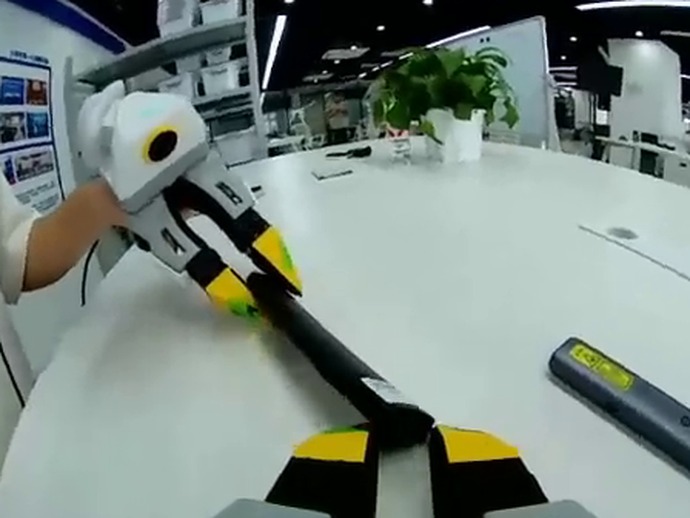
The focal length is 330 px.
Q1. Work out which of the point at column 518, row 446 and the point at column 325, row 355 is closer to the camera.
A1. The point at column 518, row 446.

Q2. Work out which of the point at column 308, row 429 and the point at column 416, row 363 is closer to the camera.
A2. The point at column 308, row 429.

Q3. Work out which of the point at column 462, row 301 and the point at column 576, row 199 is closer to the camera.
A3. The point at column 462, row 301.

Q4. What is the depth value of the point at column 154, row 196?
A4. 191mm.

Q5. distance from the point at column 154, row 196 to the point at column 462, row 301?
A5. 219mm.

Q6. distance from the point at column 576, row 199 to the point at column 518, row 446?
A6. 424mm.

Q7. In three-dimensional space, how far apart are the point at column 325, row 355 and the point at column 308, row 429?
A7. 35mm.

